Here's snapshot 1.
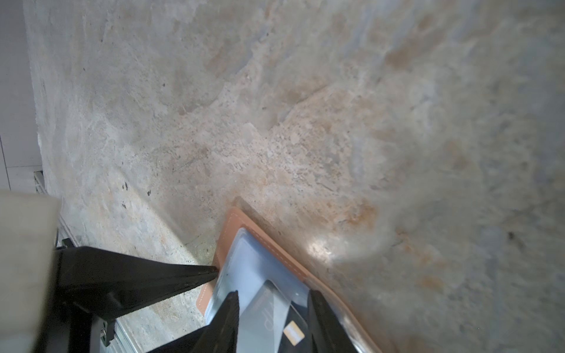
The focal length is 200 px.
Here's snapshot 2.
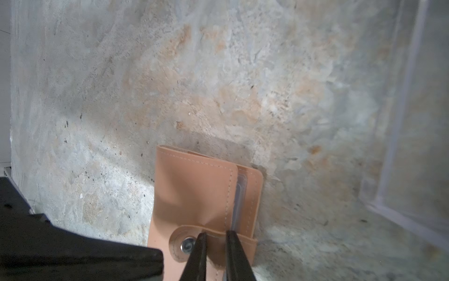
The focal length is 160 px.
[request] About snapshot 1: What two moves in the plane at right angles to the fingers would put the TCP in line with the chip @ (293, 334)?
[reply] Shift it 1.1 centimeters right and 3.2 centimeters down.
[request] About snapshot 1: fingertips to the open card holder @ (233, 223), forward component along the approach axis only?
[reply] About 5.0 centimeters along the axis.
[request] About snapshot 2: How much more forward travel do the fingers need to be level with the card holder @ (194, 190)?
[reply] 2.5 centimeters in the pointing direction.
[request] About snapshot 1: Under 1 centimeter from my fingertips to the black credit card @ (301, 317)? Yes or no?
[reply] No.
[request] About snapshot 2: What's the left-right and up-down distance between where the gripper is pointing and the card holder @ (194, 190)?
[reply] Shift it 1.7 centimeters left and 1.4 centimeters up.
